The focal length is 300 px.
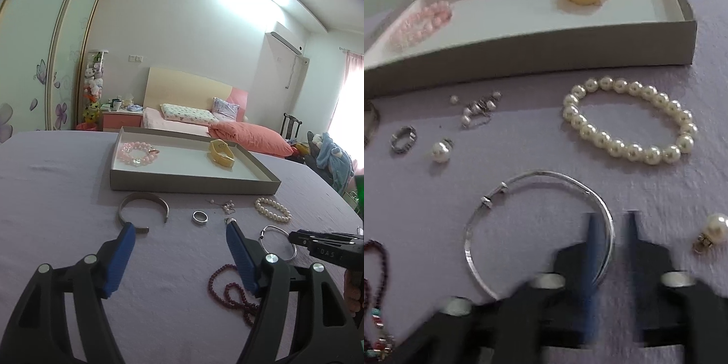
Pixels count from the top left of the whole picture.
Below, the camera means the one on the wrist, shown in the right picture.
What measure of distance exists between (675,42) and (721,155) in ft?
0.26

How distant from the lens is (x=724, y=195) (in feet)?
0.41

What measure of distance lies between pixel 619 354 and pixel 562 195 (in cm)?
7.9

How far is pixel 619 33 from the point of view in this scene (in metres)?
0.16

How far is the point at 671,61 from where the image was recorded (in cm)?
17.5

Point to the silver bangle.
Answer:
(534, 180)

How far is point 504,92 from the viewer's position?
0.669 feet

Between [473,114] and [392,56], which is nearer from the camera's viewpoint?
[473,114]

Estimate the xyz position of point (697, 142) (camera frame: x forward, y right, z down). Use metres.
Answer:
(0.145, 0.079, -0.020)

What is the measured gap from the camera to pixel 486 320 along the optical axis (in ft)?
0.25

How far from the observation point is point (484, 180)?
0.550 feet

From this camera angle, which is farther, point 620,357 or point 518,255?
point 518,255

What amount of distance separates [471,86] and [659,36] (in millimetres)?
139

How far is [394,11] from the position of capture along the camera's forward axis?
1.019 ft

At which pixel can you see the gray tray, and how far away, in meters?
[524,50], 0.186 meters

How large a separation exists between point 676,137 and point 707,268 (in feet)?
0.24

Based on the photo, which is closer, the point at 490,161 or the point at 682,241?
the point at 682,241

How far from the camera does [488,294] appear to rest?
5.21 inches

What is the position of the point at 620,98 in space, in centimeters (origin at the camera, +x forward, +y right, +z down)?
(17.6, 4.5, -5.1)
